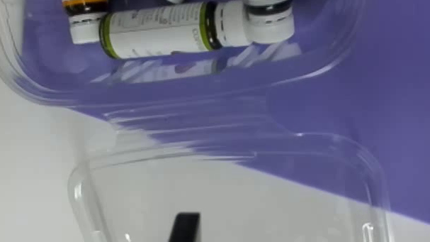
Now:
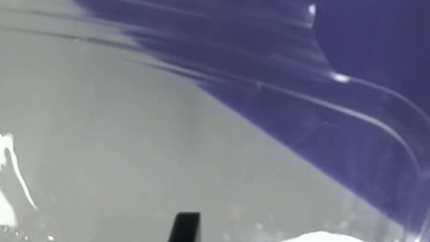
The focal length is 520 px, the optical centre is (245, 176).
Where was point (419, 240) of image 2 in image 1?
[383, 212]
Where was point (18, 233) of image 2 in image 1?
out of view
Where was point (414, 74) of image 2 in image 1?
[339, 120]
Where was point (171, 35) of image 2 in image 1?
[199, 141]
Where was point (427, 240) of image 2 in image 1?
[387, 213]
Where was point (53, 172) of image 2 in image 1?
[156, 241]
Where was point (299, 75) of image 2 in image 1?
[276, 140]
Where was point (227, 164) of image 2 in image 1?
[255, 204]
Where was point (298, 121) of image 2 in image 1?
[286, 166]
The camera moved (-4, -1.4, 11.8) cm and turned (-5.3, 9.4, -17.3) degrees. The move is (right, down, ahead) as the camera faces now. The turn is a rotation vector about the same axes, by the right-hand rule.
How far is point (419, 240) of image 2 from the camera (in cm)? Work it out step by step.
Match in image 1: (383, 212)
Lens distortion: small
Without the rotation = (383, 212) rotated by (5.3, -9.4, 17.3) degrees = (286, 190)
Shift in x = 286 - 419 = -133 px
Pixels from centre = 286 - 245 = 41 px
Depth = (focal length · move right - pixels from centre · move ahead) / shift = (520 · (-4) - 41 · 11.8) / (-133) = (-2080 - 483.8) / (-133) = -2563.8 / (-133) = 19.3 cm
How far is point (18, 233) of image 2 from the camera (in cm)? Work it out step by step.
Match in image 1: out of view, so can't triangulate
Estimated depth ≈ 23.9 cm
